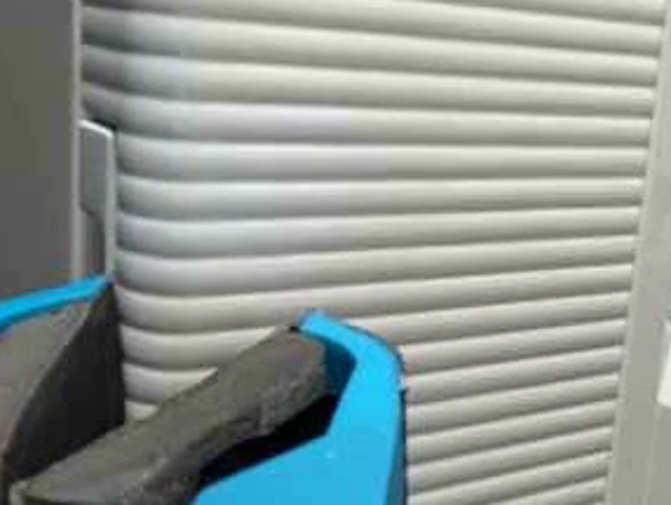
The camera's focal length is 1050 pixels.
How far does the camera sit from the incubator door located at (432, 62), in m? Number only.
0.215
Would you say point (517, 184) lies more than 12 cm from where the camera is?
yes
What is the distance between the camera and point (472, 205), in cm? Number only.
22.8
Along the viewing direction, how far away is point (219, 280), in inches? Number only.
8.1
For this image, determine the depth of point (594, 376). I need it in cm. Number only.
25.8
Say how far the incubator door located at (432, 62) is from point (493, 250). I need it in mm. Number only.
45
